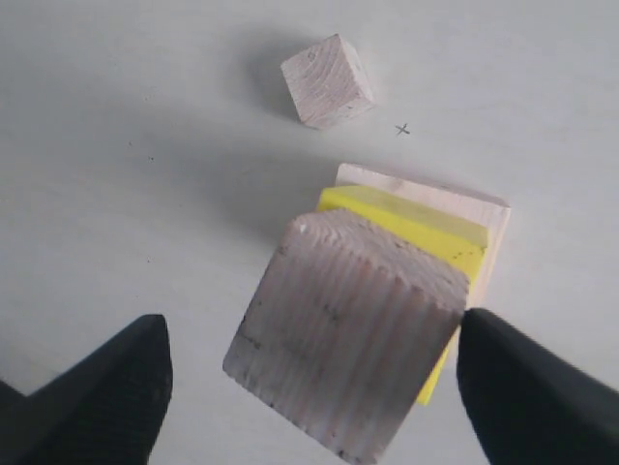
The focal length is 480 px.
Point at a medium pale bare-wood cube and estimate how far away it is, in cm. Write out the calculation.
Pixel: (325, 77)
Endpoints: (312, 45), (342, 120)
Size in pixels = √((342 - 312)² + (120 - 45)²) = 81 px
True size ≈ 4.8 cm
Depth = focal length × true size / size in pixels = 480 × 4.8 / 81 = 28.4 cm
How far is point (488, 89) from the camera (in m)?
0.28
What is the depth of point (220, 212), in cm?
35.1
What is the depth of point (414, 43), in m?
0.30
